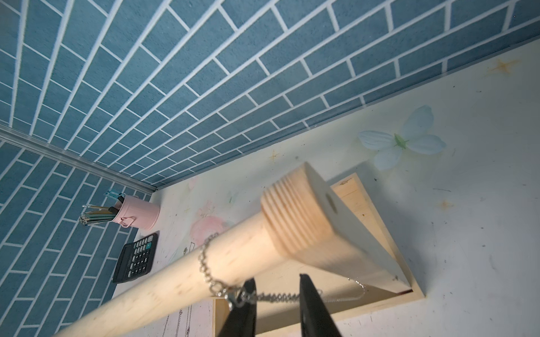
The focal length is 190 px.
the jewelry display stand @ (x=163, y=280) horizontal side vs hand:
left
